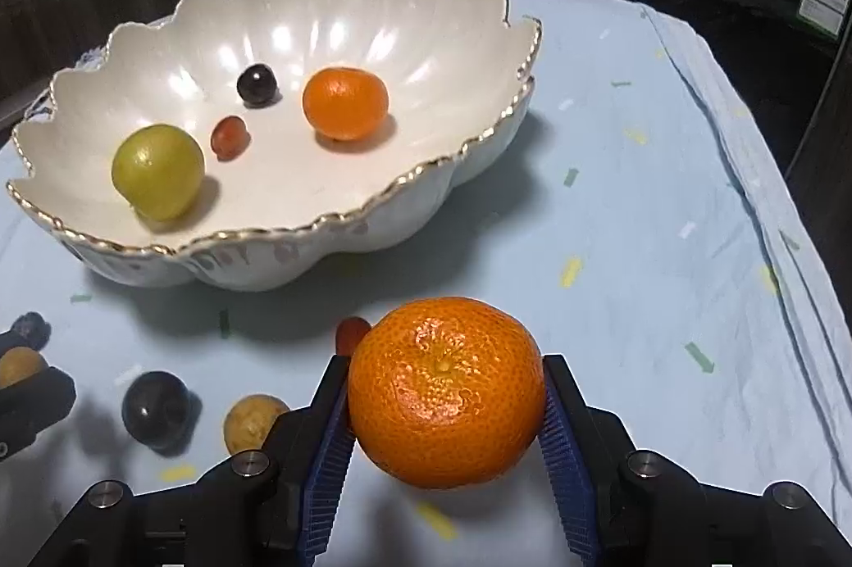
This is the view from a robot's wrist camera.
Query: Planning a pinch grasp on the mandarin at (445, 383): how wide is it? Answer in mm.
Result: ~40 mm
Query: Tell me: the green fruit at (158, 165) or the mandarin at (445, 383), which is nearer the camera?
Result: the mandarin
Query: How far is the scalloped white bowl at (299, 197) from me, looking through this camera? Answer in mm.
Result: ~239 mm
